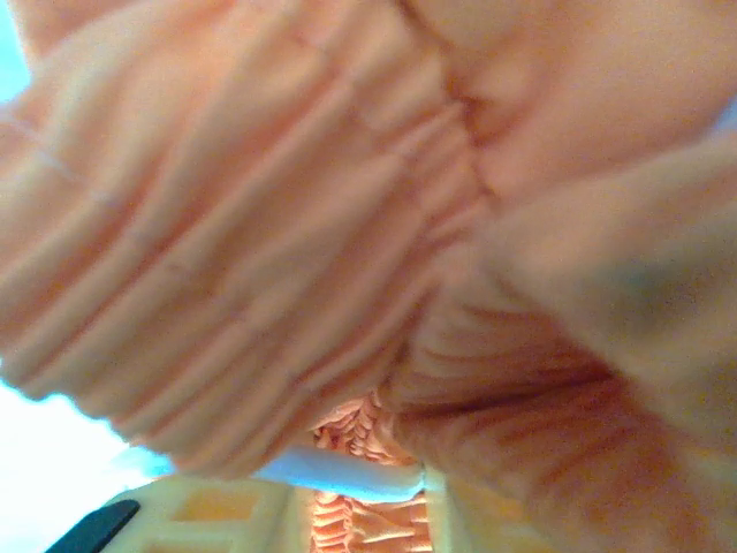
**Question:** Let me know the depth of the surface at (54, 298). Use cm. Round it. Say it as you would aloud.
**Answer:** five centimetres

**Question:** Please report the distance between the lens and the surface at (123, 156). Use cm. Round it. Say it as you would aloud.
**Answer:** five centimetres

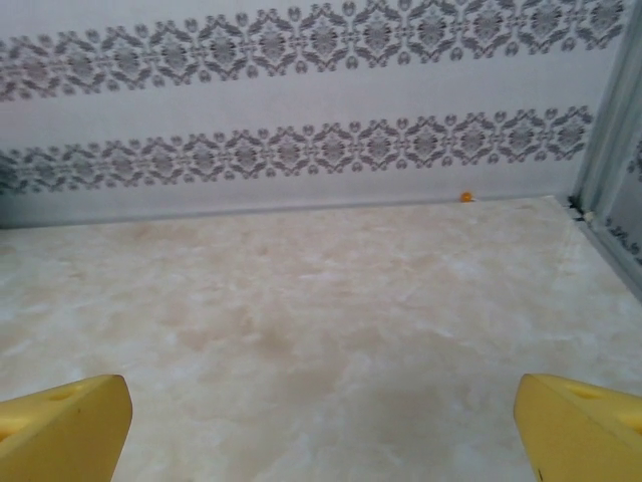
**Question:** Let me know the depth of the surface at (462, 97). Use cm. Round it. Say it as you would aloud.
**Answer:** forty-seven centimetres

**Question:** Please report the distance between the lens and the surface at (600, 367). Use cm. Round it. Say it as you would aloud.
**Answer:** thirty-one centimetres

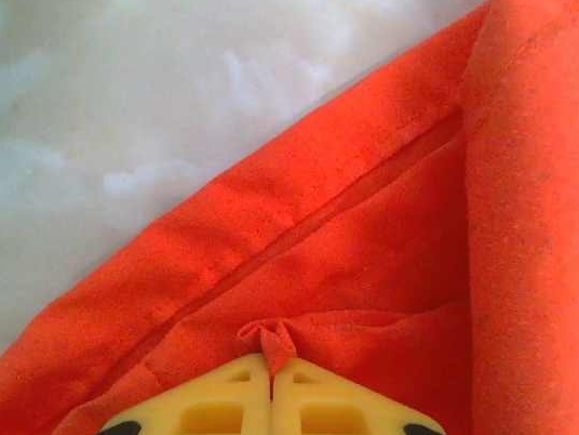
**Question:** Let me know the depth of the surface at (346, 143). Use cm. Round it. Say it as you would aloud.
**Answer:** ten centimetres

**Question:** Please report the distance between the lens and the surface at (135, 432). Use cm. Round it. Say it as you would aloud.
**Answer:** six centimetres

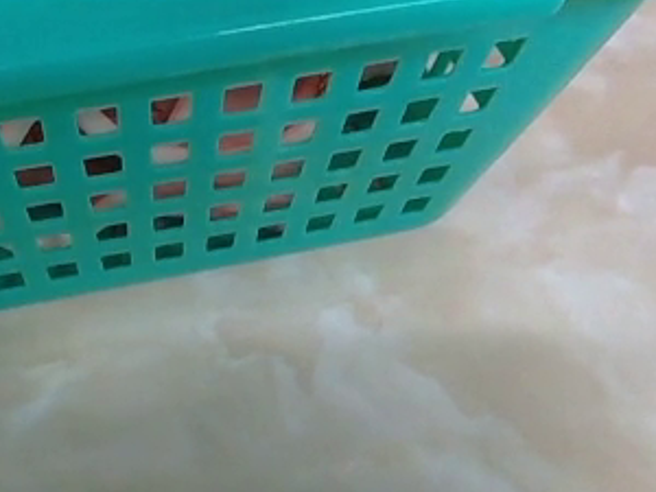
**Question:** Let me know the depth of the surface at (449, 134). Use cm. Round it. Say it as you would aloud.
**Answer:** sixteen centimetres

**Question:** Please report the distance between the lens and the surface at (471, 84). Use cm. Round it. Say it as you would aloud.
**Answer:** fourteen centimetres

